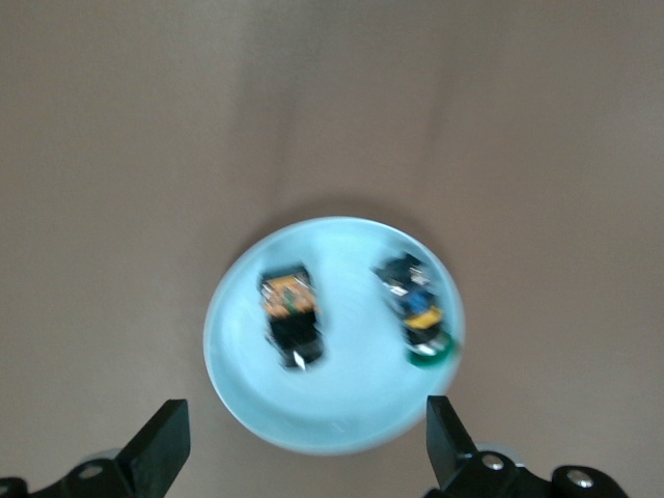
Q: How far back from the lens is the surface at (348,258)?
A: about 29.2 cm
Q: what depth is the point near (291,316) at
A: about 26.5 cm
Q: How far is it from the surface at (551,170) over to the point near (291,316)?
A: about 22.1 cm
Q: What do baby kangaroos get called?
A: They're called joeys.
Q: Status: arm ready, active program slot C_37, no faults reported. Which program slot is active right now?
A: The active program slot is C_37.
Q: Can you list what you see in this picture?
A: I see a round light blue plate, two small blurry dark objects with colourful parts, and two black gripper fingers.
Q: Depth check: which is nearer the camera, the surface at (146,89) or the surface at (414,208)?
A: the surface at (146,89)
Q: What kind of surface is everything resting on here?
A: It is a plain, smooth, brownish-grey surface with soft reflections.
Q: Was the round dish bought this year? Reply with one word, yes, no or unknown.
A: Unknown
